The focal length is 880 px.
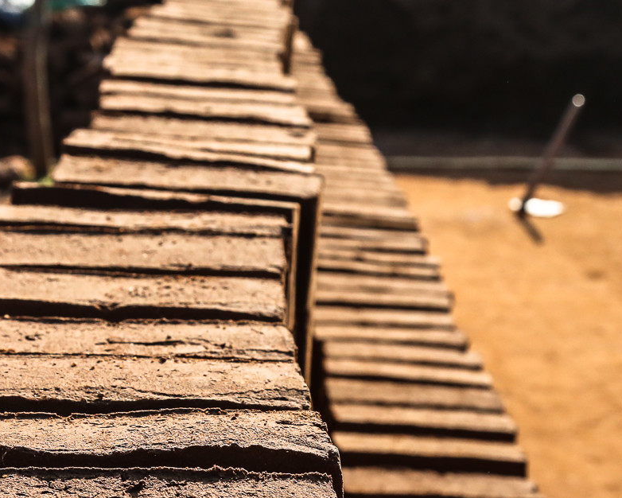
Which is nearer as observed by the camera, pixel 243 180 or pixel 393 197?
pixel 243 180

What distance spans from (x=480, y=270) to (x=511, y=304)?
0.91 meters

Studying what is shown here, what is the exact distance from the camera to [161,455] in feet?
3.93

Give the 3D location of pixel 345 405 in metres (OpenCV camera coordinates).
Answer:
(0.12, 0.55, 3.11)

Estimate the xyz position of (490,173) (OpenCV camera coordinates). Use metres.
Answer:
(2.71, -1.14, 13.91)

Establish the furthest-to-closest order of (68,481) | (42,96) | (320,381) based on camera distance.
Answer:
(42,96), (320,381), (68,481)

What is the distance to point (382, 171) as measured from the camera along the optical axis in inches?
179

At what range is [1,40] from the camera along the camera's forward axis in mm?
14356

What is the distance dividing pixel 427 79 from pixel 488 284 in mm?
8226

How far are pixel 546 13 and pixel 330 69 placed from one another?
13.8 feet

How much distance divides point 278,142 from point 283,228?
1.77ft

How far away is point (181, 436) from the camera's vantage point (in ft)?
4.04

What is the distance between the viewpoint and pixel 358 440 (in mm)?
2961

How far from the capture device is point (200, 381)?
4.53ft

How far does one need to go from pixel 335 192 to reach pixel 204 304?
2662 millimetres

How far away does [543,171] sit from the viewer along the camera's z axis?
11.9 m

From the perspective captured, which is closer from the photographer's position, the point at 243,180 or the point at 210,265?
the point at 210,265

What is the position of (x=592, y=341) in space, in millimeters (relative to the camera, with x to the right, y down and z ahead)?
(2623, 879, 8534)

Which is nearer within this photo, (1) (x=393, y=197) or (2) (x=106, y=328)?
(2) (x=106, y=328)

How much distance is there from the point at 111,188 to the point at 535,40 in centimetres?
1655

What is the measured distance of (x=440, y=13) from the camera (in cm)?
1731

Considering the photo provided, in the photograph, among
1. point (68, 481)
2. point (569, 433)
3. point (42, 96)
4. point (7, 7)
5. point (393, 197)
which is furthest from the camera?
point (7, 7)

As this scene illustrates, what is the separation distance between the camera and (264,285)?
5.54 ft
